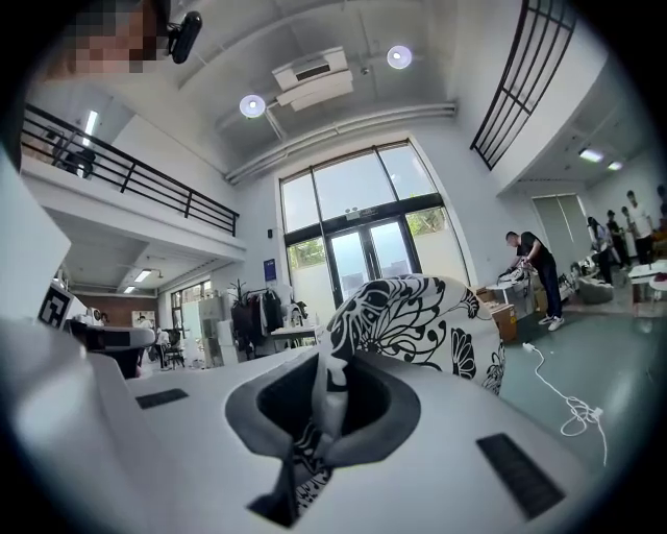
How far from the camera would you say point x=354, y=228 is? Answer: The z-distance from the camera to point x=354, y=228 is 3.08 meters.
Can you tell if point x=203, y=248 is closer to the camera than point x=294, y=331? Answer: No
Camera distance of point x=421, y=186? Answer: By my estimate, point x=421, y=186 is 2.83 meters from the camera.
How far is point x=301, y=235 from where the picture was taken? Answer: The photo places point x=301, y=235 at a depth of 3.36 meters.
